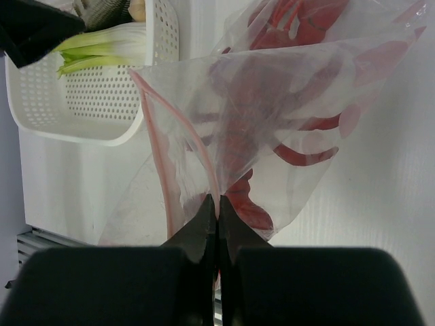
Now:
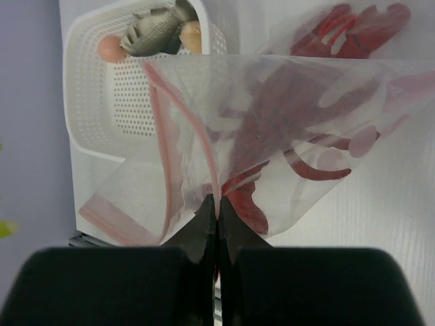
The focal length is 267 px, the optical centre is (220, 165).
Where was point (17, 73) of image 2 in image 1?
out of view
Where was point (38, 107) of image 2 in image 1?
out of view
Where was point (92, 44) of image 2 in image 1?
hidden
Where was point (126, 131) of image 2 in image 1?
[78, 113]
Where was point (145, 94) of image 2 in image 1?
[97, 74]
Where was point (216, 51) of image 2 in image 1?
[162, 20]
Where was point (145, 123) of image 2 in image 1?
[97, 104]
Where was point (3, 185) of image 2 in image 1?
out of view
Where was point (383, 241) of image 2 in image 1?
[325, 208]
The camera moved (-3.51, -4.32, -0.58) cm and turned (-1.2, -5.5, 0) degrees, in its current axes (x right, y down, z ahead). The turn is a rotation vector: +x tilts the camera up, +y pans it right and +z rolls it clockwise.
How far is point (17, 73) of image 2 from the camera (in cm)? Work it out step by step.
Match in image 1: out of view, so can't triangulate
Estimated depth ≈ 63.3 cm
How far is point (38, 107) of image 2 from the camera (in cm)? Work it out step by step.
Match in image 1: out of view, so can't triangulate
Estimated depth ≈ 67.4 cm
